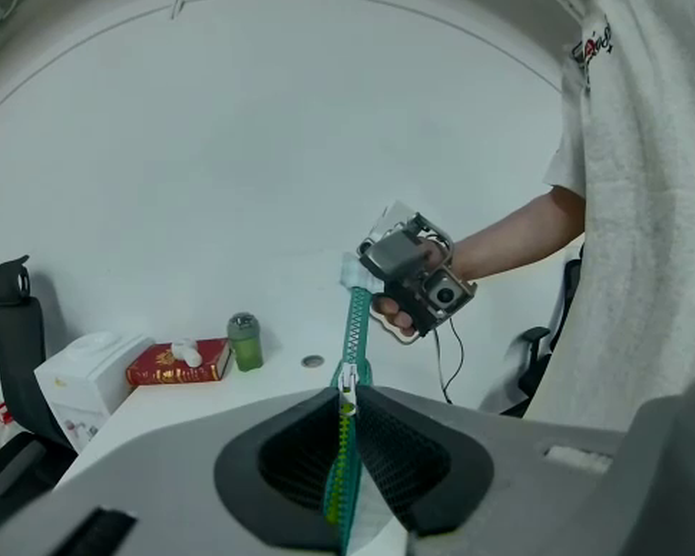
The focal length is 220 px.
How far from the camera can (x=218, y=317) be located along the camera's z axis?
2.069 ft

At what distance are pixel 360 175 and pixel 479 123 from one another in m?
0.61

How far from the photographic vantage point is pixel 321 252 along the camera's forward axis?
2.213 feet

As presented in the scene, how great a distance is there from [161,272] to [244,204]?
1.138 ft

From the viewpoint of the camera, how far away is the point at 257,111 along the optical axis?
55.1 centimetres

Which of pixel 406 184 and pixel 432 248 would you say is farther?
pixel 406 184

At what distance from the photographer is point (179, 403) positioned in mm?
391

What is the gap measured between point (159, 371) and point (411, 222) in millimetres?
677

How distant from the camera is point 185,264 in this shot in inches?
22.88

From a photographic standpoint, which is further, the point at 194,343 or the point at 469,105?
the point at 469,105

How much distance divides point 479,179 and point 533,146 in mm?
506

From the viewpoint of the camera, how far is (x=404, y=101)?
642 millimetres

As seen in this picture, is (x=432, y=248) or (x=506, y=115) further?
(x=506, y=115)

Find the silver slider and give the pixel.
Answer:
(347, 386)

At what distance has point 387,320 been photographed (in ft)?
0.72

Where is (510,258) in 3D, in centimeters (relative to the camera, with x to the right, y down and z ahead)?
(24.9, -3.0, 28.6)

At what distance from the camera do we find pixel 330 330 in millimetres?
722

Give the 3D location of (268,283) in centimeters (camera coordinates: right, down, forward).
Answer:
(-24.4, 1.6, 65.2)
